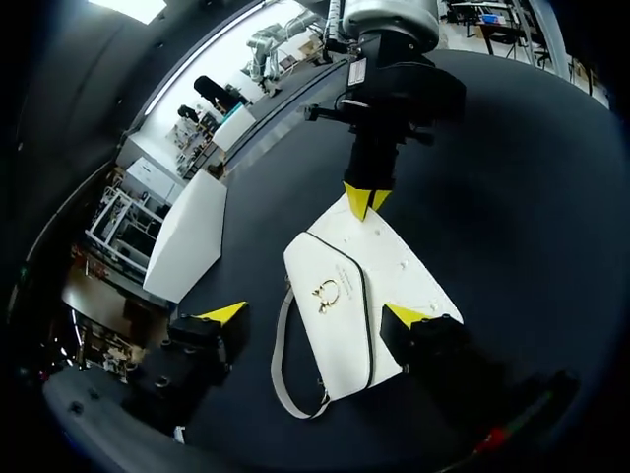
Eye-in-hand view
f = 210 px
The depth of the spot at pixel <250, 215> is 52.6 cm.
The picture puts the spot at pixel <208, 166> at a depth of 462.3 cm.
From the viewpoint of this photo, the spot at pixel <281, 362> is 25.1 cm away.
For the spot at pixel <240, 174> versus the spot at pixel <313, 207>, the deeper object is the spot at pixel <240, 174>.
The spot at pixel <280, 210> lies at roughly 44.6 cm from the camera.
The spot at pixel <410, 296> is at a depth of 15.0 cm.
